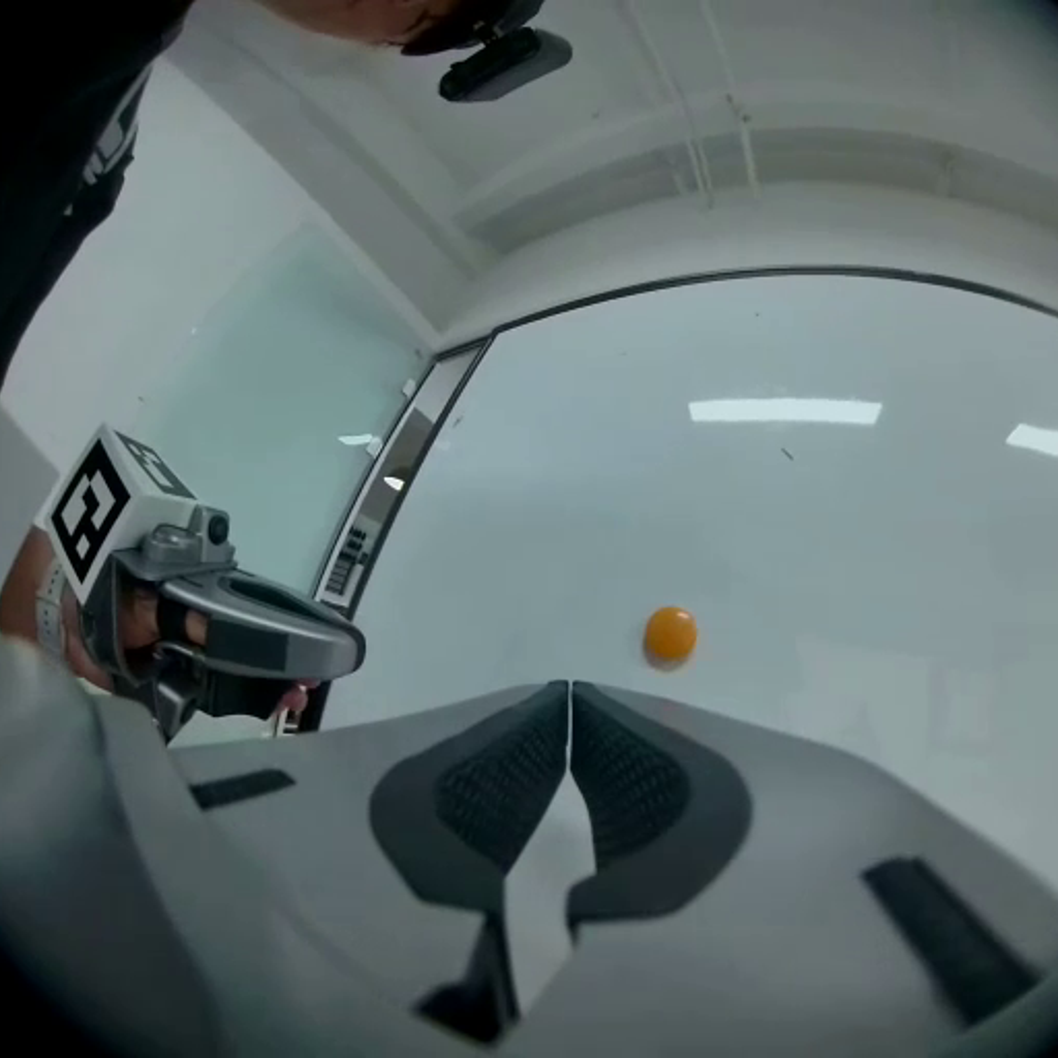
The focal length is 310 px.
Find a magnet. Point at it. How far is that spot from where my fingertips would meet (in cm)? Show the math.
Where the fingertips would meet: pixel (549, 673), depth: about 10.7 cm
Magnet: pixel (672, 637), depth: about 17.4 cm
Forward = object depth - fingertip depth = 17.4 - 10.7 = 6.7 cm
Right of the fingertips: about 6.9 cm
Down from the fingertips: about 1.3 cm
Distance = sqrt(forward^2 + right^2 + down^2) = sqrt(6.7^2 + 6.9^2 + 1.3^2) = 9.7 cm
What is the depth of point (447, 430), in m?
0.39
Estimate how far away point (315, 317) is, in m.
0.92
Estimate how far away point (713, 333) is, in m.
0.25
